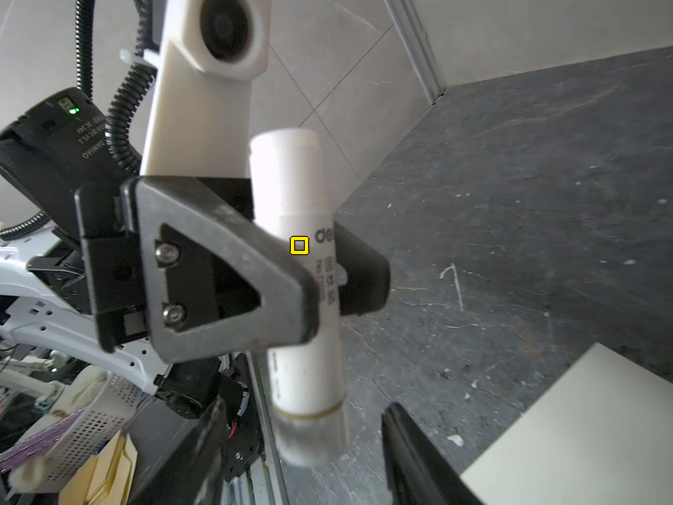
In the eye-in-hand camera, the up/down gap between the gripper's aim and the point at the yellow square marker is 54 mm up.
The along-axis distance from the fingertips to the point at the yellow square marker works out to 9 mm.
